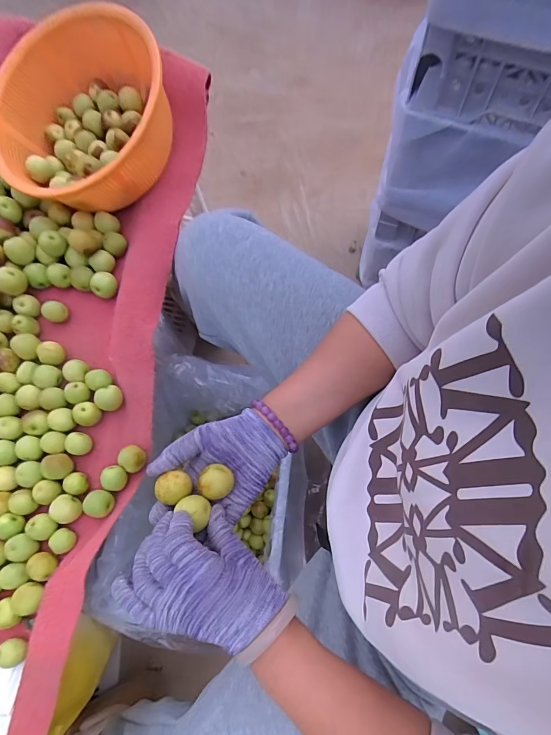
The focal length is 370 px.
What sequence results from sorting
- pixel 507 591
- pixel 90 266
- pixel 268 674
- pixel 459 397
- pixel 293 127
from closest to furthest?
pixel 507 591, pixel 459 397, pixel 268 674, pixel 90 266, pixel 293 127

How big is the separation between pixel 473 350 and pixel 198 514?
0.897 ft

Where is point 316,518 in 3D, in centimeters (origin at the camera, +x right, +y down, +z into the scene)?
(7.8, 28.2, 63.9)

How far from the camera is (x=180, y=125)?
2.076 feet

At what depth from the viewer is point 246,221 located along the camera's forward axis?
49.8cm

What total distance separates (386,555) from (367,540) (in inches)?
1.04

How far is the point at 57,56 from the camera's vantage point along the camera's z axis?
0.628m

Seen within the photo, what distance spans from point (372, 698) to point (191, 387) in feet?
1.704

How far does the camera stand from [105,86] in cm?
64.4

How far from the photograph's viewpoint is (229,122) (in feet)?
3.717

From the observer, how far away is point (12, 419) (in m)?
0.511

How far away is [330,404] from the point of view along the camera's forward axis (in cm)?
38.4

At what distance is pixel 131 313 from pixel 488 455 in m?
0.477

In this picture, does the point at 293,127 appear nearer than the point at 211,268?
No

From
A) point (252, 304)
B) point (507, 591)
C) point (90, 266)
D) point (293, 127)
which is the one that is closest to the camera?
point (507, 591)

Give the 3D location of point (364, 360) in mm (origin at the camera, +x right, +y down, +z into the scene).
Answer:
(94, -2, 382)

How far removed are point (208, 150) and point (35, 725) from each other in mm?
1205

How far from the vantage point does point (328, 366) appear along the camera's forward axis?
0.388 m

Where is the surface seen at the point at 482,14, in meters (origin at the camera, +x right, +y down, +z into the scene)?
(0.216, -0.348, 0.430)

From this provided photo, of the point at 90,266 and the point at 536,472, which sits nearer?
the point at 536,472

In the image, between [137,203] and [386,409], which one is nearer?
[386,409]

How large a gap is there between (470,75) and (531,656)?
0.598 metres

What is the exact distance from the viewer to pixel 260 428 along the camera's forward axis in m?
0.386
